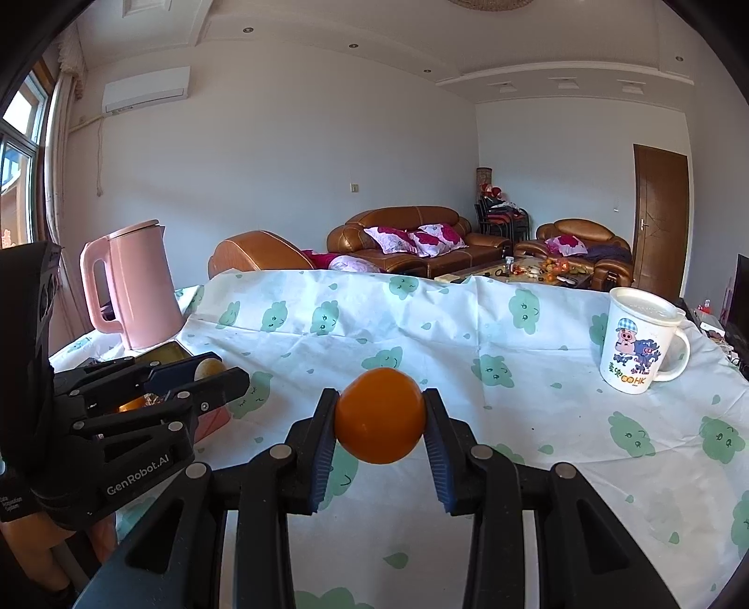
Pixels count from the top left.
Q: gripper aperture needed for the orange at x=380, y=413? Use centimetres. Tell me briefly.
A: The orange at x=380, y=413 has a width of 3.4 centimetres.
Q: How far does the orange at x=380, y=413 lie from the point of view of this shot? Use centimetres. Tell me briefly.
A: The orange at x=380, y=413 has a depth from the camera of 9.8 centimetres.
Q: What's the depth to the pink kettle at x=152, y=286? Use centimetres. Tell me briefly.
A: Measured from the camera, the pink kettle at x=152, y=286 is 38.1 centimetres away.
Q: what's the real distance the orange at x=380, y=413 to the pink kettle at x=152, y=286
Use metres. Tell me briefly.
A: The orange at x=380, y=413 and the pink kettle at x=152, y=286 are 0.492 metres apart.
